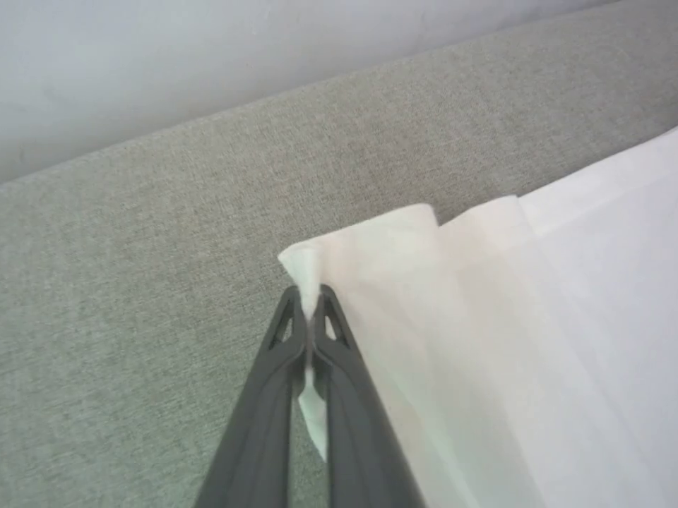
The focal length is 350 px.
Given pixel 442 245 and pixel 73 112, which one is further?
pixel 73 112

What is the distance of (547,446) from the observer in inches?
4.76

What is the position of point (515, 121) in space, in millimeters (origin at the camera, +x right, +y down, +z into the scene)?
(89, -67, 181)

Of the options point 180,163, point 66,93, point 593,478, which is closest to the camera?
point 593,478

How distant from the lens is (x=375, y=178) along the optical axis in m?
0.159

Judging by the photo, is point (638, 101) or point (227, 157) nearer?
point (227, 157)

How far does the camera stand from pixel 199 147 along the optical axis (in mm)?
159

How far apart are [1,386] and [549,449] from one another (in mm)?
198

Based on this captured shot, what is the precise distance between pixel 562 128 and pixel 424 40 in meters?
0.216

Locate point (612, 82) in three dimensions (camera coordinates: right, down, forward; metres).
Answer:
(0.153, -0.096, 0.199)

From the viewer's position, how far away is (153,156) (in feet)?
0.509

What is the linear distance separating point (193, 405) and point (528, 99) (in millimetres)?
214

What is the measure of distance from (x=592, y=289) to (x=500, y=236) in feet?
0.142

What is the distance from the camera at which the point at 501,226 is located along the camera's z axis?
155mm

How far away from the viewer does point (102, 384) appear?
117 mm

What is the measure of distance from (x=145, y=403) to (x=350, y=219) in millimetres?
105

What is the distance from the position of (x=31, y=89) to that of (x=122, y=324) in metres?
0.245

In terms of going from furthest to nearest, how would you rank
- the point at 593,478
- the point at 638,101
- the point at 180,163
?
the point at 638,101, the point at 180,163, the point at 593,478

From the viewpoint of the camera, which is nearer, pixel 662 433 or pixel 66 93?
pixel 662 433

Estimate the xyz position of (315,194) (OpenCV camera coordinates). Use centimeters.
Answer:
(-1.1, -2.6, 15.3)

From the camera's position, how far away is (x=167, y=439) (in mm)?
113

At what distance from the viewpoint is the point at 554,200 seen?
0.532 ft

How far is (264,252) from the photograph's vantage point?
0.140 metres
